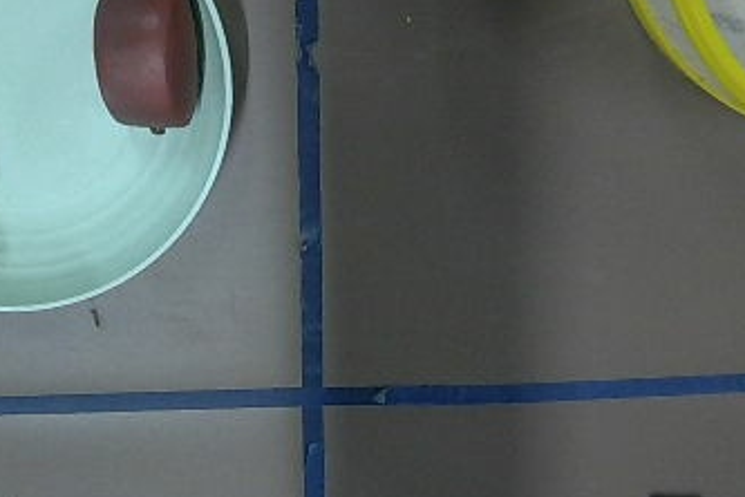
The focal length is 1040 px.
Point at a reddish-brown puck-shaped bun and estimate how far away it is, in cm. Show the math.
Position in the image: (148, 41)
Endpoints: (95, 54), (197, 54)
Size in pixels = 197 - 95 = 102 px
Physical size ≈ 4.1 cm
Depth = focal length · physical size / size in pixels = 1040 · 4.1 / 102 = 41.8 cm
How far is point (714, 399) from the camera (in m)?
0.50
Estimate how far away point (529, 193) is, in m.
0.47
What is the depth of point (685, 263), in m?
0.48
